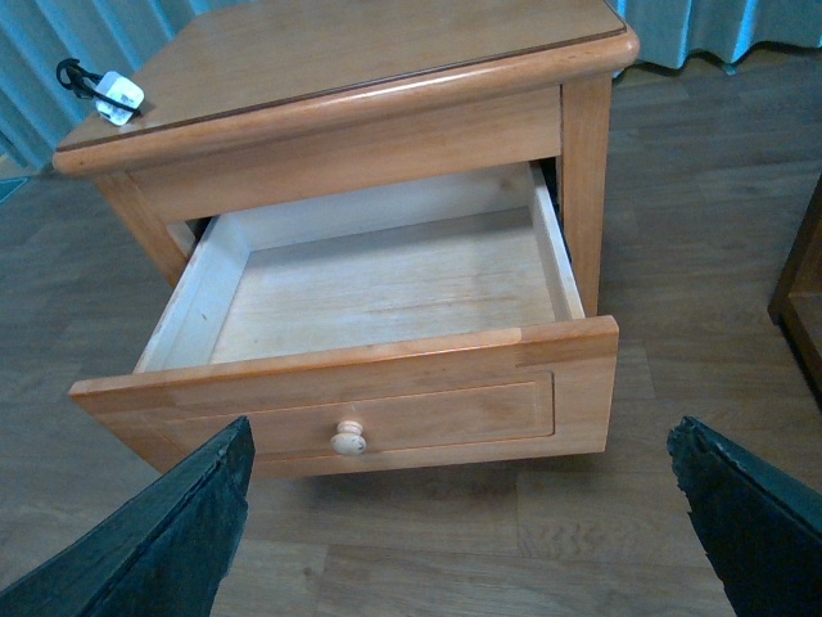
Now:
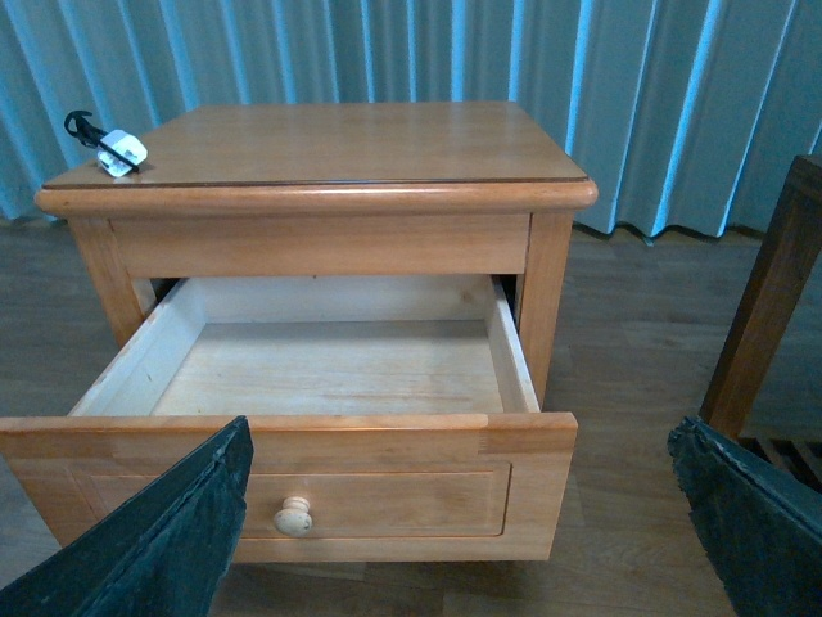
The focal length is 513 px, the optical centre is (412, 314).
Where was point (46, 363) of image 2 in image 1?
[131, 299]
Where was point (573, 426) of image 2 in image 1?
[613, 330]
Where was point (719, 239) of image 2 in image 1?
[820, 51]
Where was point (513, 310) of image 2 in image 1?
[554, 196]
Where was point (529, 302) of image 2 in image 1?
[571, 185]
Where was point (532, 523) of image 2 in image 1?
[583, 422]
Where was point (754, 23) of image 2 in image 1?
out of view
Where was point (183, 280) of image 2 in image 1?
[215, 217]
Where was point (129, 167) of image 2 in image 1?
[129, 113]
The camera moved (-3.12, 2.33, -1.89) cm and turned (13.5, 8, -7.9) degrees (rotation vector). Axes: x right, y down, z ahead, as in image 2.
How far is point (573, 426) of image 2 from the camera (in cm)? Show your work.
In image 1: (613, 330)
Lens distortion: small
With the camera's turn undone = (613, 330) rotated by (-13.5, -8, 7.9) degrees = (528, 474)
Shift in y = 474 − 426 = 48 px
Pixels from centre = 474 − 314 = 160 px
Depth = (focal length × move down − pixels from centre × move ahead) ÷ shift = (513 × 2.33 − 160 × (-1.89)) ÷ 48 = (1195.29 − (-302.4)) ÷ 48 = 1497.69 ÷ 48 = 31.2 cm
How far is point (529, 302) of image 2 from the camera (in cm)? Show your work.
In image 1: (571, 185)
Lens distortion: small
With the camera's turn undone = (571, 185) rotated by (-13.5, -8, 7.9) degrees = (499, 327)
Shift in x = 499 − 529 = -30 px
Pixels from centre = 499 − 412 = 87 px
Depth = (focal length × move right − pixels from centre × move ahead) ÷ shift = (513 × (-3.12) − 87 × (-1.89)) ÷ (-30) = (-1600.56 − (-164.43)) ÷ (-30) = -1436.13 ÷ (-30) = 47.9 cm
